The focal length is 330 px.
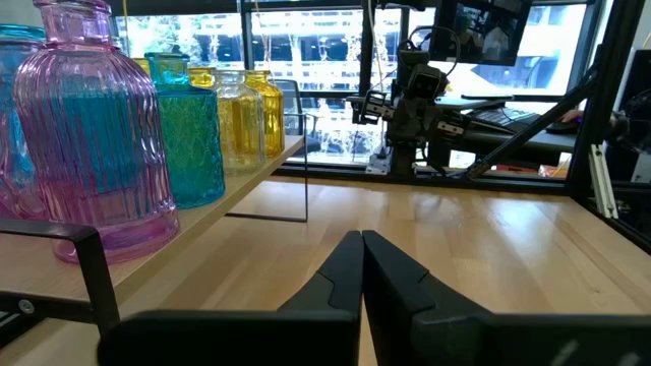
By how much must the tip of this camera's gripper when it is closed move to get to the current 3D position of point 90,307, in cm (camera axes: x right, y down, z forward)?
(-13.1, 4.2, 5.6)

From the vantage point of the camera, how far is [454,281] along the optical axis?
40.0cm

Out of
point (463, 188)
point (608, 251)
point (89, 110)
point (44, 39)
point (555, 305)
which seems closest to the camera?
point (89, 110)

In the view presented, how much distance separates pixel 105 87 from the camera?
0.642 ft

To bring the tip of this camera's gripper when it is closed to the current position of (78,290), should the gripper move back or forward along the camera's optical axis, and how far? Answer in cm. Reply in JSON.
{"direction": "forward", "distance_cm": 6.2}

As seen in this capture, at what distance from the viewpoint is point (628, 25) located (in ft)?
1.83

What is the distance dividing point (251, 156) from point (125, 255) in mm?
177

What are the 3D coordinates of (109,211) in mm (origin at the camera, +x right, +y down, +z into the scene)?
(-139, 16, 207)

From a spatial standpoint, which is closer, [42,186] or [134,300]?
[42,186]

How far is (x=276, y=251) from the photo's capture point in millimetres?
465

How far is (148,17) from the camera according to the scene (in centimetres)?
173.1

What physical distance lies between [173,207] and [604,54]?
2.434ft

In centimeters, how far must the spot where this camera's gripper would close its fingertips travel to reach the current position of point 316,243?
38.5

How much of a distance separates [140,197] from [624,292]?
511 mm

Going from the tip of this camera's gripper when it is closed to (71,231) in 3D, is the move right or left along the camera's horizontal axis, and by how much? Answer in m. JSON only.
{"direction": "left", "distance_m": 0.143}

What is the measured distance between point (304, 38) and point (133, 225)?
175.5 centimetres

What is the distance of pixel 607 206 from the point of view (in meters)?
0.60

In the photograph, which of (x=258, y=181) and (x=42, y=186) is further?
(x=258, y=181)

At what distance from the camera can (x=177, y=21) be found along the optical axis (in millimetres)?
1727

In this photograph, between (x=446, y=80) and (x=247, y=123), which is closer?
(x=247, y=123)

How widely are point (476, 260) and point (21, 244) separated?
18.26 inches

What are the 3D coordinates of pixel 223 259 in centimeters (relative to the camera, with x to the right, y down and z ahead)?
(-14.2, 9.9, 44.5)

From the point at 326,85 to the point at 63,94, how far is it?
1723 mm

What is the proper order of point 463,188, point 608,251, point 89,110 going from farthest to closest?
point 463,188
point 608,251
point 89,110

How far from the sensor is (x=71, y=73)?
0.19 m

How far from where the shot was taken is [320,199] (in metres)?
0.65

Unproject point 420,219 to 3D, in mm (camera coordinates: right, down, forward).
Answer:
(159, 56, 567)
